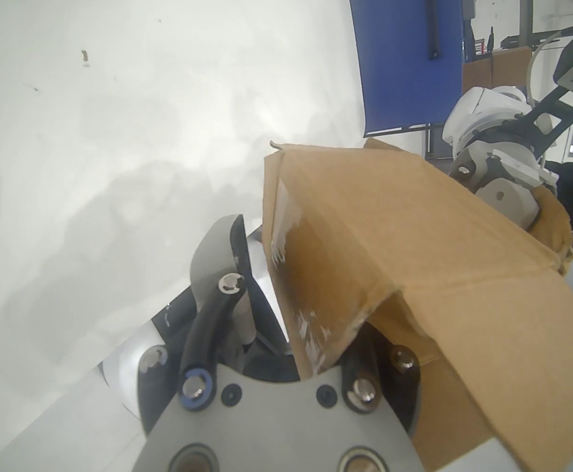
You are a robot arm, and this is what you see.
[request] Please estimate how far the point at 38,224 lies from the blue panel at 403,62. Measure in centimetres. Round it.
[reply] Best guess: 66 cm.
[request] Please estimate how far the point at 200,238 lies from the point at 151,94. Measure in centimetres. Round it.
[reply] Best guess: 14 cm.
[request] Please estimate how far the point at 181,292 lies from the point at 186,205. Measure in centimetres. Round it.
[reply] Best guess: 9 cm.
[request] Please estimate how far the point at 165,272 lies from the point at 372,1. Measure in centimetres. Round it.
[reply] Best guess: 63 cm.
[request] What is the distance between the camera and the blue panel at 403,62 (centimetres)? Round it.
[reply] 48 cm from the camera.
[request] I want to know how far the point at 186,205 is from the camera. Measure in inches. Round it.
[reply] Approximately 9 in.
